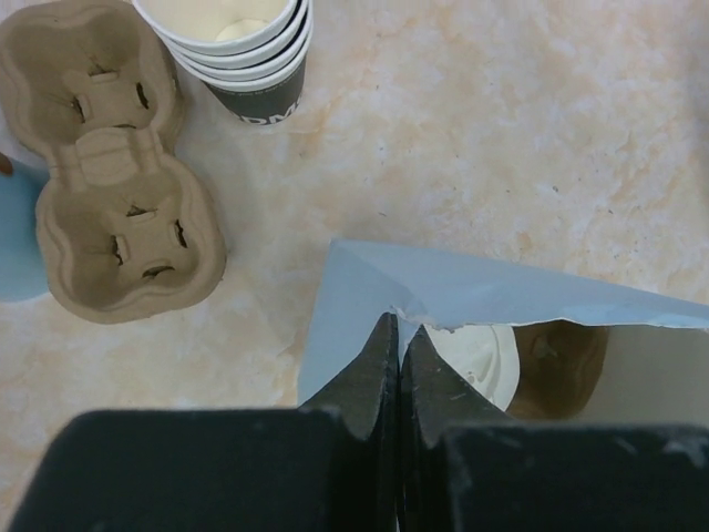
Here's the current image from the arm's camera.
### In this picture, how far from the camera is point (507, 154) in cm? No need to be exact. Digits only.
41

### I'd like the distance from the camera to point (80, 99). In cm, please. No need to be exact. Digits only.
37

### In this picture, how far from the camera is point (113, 282) in cm? No need to be exact. Digits only.
35

### Which of the two, point (111, 159) or point (227, 246), is further from the camera?
point (227, 246)

### What's the camera's distance to point (626, 194) in cm? No need to be exact. Digits only.
42

### Calculate the distance from point (528, 213) to point (113, 282). In cm, please. No need to be exact. Digits only.
33

### Taking depth into account, what's the distance between point (111, 159) and point (626, 194) in cm? No need to be exact. Digits only.
42

